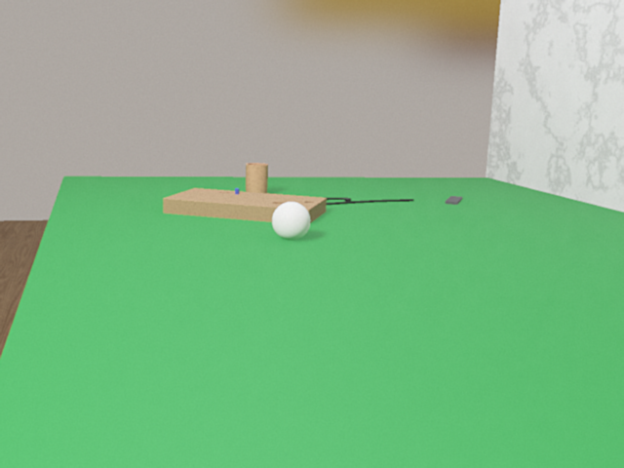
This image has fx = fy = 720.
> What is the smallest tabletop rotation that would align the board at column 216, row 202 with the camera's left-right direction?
13°
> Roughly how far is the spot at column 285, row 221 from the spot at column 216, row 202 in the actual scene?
17.1 cm
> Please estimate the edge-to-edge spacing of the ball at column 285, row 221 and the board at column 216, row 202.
7.5 cm
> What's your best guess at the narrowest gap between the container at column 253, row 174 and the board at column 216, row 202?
9.0 cm
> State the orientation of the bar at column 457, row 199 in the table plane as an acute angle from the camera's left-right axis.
72°
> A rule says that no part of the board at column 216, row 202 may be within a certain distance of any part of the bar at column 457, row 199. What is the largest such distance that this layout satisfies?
22.0 cm
